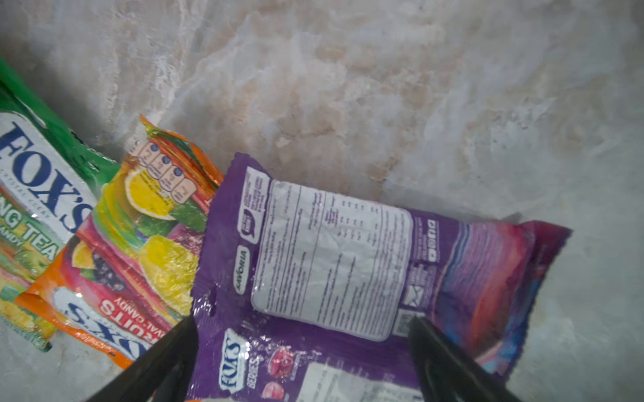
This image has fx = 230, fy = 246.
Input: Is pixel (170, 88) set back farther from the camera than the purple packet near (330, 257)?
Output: yes
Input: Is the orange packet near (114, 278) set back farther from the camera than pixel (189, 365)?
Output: yes
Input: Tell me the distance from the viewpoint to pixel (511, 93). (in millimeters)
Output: 109 mm
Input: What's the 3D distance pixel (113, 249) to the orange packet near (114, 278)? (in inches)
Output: 0.6 in
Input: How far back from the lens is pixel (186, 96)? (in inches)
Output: 5.5 in
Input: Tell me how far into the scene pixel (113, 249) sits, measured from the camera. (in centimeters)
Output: 12.0 cm
